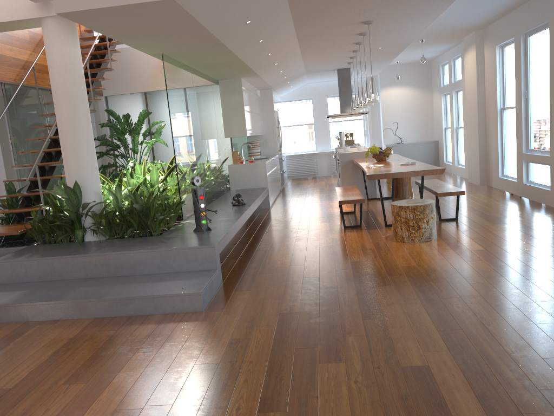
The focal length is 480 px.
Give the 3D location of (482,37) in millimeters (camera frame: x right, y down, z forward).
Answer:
(3563, -2955, 8305)

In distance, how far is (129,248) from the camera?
4.36 meters

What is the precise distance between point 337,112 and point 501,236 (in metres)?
8.76

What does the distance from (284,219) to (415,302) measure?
3.90 meters

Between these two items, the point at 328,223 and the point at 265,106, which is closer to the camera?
the point at 328,223

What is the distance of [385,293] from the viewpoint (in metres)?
3.63

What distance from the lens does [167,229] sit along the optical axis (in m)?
5.33

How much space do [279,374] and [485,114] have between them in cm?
743

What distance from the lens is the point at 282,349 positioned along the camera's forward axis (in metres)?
2.86

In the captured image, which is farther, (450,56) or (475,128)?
(450,56)

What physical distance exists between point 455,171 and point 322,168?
12.4 feet

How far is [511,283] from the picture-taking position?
11.8ft

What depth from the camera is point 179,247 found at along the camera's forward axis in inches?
165

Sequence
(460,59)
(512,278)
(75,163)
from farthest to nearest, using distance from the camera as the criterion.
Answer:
(460,59)
(75,163)
(512,278)

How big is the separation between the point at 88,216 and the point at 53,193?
52 centimetres

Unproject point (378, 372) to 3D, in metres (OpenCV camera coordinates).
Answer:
(0.52, 0.85, 2.48)

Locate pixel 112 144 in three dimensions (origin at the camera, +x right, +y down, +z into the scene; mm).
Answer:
(-2686, -1028, 7824)

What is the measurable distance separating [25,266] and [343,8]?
4.08m

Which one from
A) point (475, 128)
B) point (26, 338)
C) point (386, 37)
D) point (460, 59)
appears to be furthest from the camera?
point (460, 59)

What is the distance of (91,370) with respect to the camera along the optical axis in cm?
281

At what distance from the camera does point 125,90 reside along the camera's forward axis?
8.94 metres

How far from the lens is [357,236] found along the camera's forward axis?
5587mm

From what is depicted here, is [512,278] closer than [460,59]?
Yes
